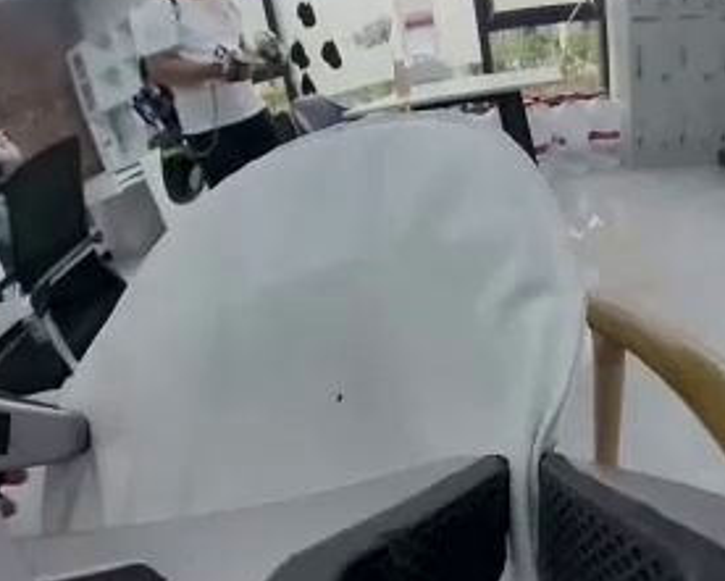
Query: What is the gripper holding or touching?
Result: Pale, smooth fabric-like material
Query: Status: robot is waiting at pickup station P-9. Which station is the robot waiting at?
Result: Station P-9
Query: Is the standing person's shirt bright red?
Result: No, the standing person's shirt is white.
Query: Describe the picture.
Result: A gripper's dark textured fingers are at a large pale fabric-like surface in a bright room, with a wooden arm on the right, a black office chair on the left and a person standing in the background.
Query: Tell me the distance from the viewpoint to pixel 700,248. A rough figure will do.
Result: 138 centimetres.
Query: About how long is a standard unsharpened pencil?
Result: A standard unsharpened pencil is about 19 cm (7.5 inches) long.
